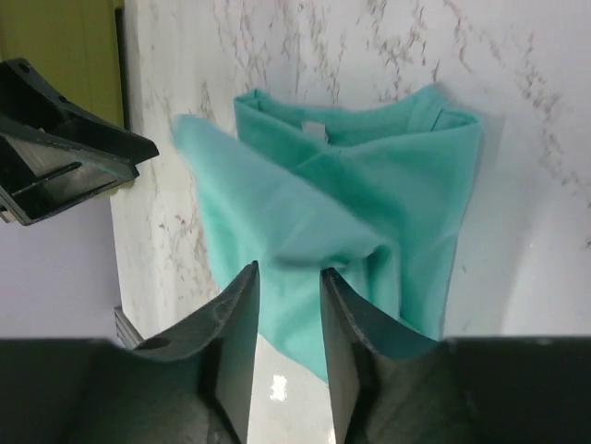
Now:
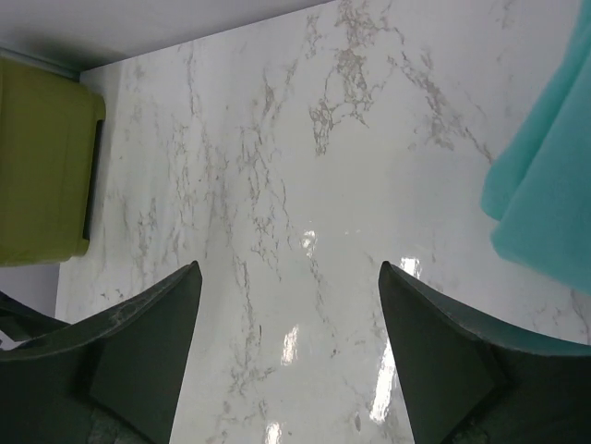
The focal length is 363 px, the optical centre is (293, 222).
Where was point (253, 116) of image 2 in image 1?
out of view
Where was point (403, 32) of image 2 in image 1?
out of view
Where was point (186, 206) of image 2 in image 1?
[254, 74]
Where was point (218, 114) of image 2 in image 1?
out of view
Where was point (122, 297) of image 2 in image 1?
[184, 224]
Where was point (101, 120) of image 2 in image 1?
[119, 9]
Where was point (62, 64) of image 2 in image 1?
out of view
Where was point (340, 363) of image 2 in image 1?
out of view
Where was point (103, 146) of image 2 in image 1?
[129, 43]
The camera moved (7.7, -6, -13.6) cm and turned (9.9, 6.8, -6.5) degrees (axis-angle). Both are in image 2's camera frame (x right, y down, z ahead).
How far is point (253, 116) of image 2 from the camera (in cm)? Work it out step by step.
In image 1: out of view, so can't triangulate
Depth by eye ≈ 38.8 cm
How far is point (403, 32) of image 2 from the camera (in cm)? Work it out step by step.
In image 1: out of view, so can't triangulate
Depth by eye ≈ 27.3 cm
